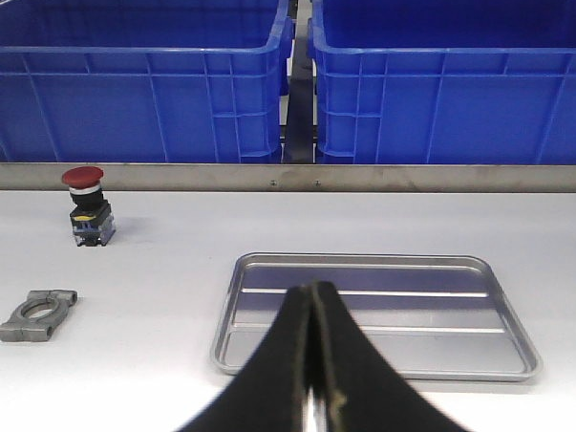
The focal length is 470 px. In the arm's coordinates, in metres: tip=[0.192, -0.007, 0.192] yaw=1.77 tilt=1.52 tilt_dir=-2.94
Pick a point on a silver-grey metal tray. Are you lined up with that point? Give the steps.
Silver-grey metal tray: pixel (437, 316)
Where the gripper would land if it went straight down: below the picture
Error right in the picture ≈ 0.106 m
Error up in the picture ≈ 0.221 m
Picture right, in the arm's axes = (cos(yaw), sin(yaw)) = (cos(1.77), sin(1.77)) = (-0.198, 0.980)
Picture up, in the arm's axes = (-sin(yaw), cos(yaw)) = (-0.980, -0.198)
Move = error right × picture right + error up × picture up = 0.106 × (-0.198, 0.980) + 0.221 × (-0.980, -0.198) = (-0.238, 0.060) m
Goal = tip + move = (0.192, -0.007) + (-0.238, 0.060) = (-0.046, 0.053) m
Distance to move = √((-0.238)² + 0.060²) = 0.245 m
Lined up (within 0.02 m)? 0.245 ≥ 0.02, so no
